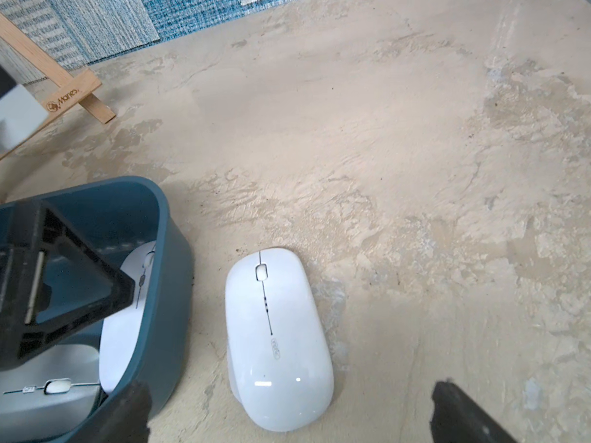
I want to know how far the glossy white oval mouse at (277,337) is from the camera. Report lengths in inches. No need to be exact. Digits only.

8

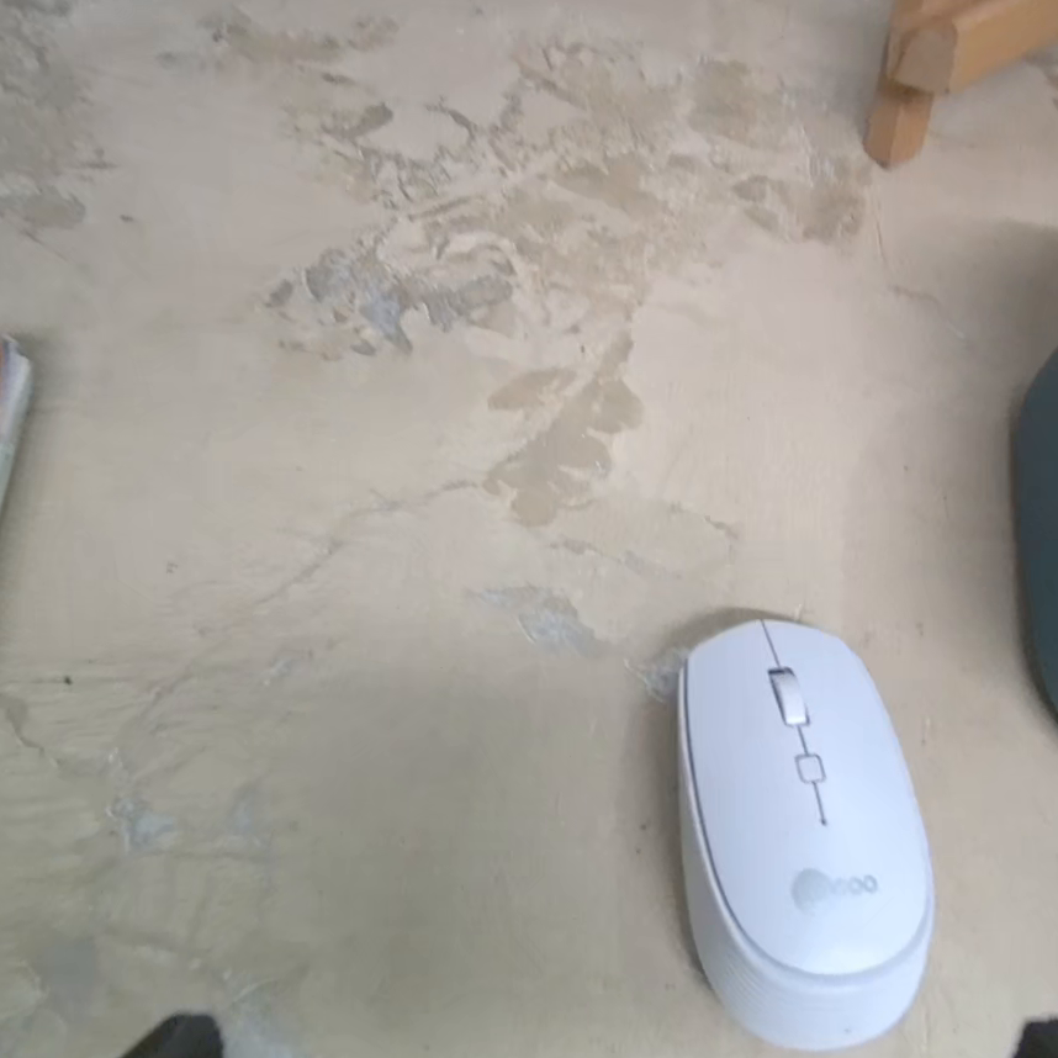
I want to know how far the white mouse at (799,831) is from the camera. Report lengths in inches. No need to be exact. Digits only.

7

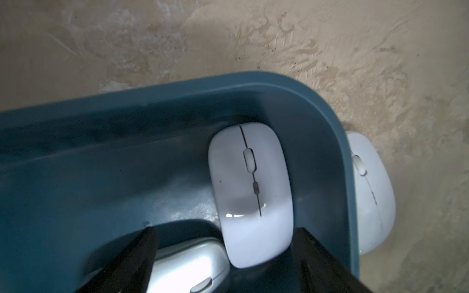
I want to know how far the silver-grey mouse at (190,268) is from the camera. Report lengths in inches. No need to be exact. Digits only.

5

